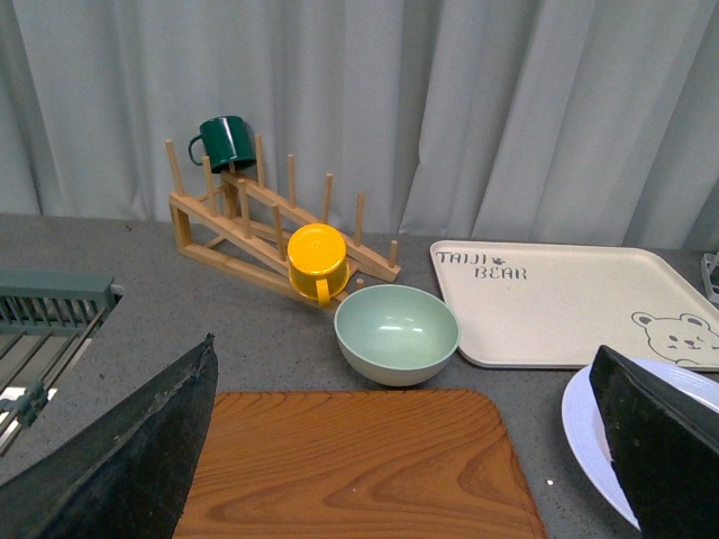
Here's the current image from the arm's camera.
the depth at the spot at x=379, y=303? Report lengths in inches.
21.3 inches
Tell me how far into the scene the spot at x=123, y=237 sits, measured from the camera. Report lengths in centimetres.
72.1 centimetres
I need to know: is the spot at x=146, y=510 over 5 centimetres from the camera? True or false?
true
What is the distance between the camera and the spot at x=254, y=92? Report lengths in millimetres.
659 millimetres
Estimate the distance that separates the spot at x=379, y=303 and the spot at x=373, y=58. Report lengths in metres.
0.341 metres
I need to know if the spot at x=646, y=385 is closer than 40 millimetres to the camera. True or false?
false
